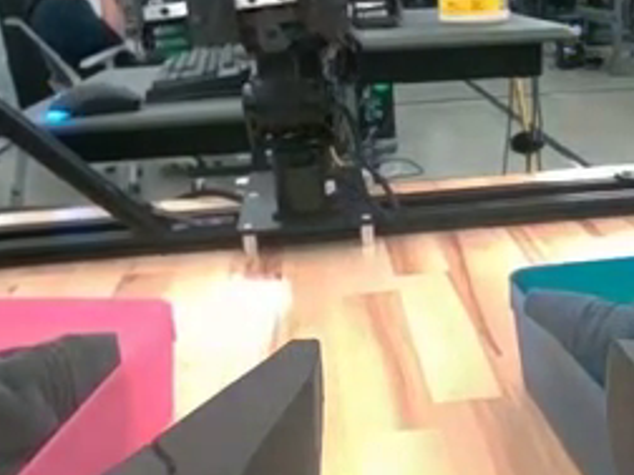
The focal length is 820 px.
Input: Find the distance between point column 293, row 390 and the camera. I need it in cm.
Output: 8.7 cm, roughly.
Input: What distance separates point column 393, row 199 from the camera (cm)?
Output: It's about 79.9 cm away.
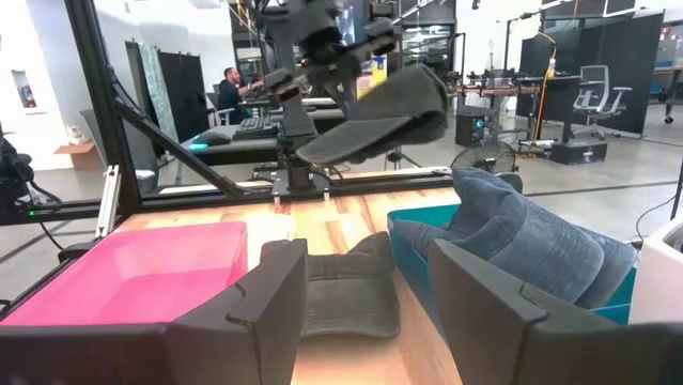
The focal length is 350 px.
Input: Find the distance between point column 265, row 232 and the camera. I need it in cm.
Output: 61.2 cm, roughly.
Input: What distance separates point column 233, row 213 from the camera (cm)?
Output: It's about 70.8 cm away.
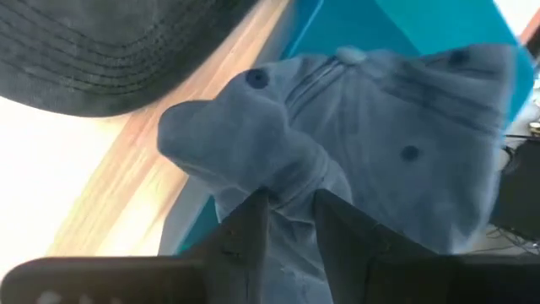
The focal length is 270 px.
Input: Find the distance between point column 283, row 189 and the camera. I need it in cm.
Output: 10.4 cm, roughly.
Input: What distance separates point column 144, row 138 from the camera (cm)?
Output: It's about 17.7 cm away.
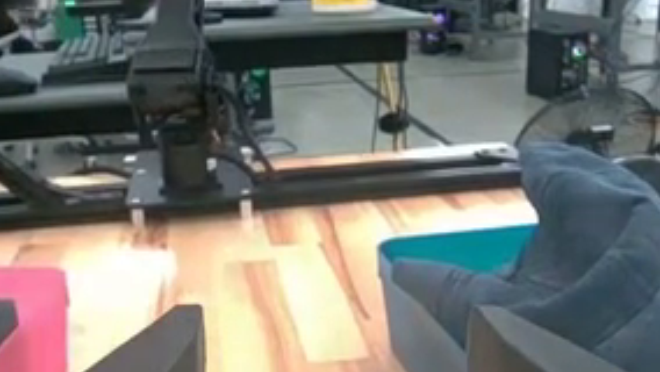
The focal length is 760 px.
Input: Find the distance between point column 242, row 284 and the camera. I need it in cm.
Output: 59.2 cm, roughly.
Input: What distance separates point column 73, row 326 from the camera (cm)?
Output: It's about 52.9 cm away.
